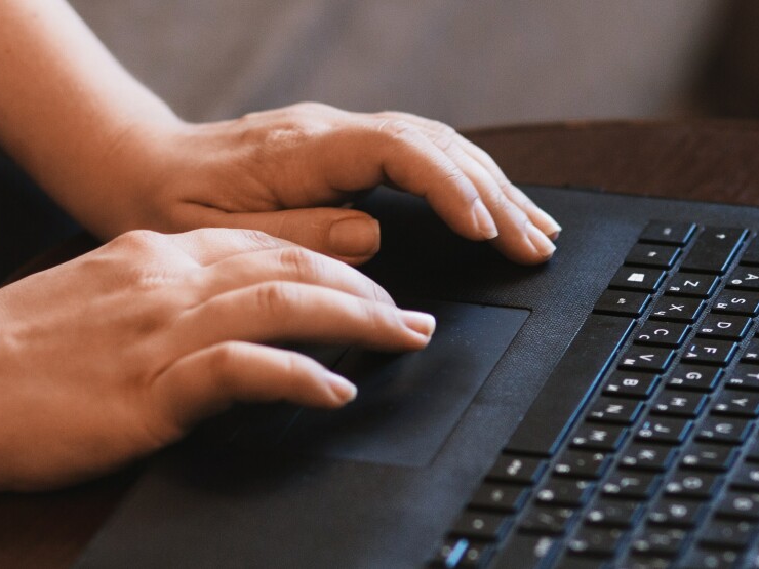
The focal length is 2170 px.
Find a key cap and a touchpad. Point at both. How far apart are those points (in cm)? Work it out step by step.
Key cap: at (568, 384), depth ~ 72.0 cm
Touchpad: at (391, 394), depth ~ 72.7 cm
Difference across the image ~ 5.9 cm
Depth difference = 72.7 - 72.0 = 0.7 cm
Distance = sqrt(difference across the image**2 + depth difference**2) = sqrt(5.9**2 + 0.7**2) = 5.9 cm
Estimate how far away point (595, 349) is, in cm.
74.1
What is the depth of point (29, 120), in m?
0.890
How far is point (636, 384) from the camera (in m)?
0.715
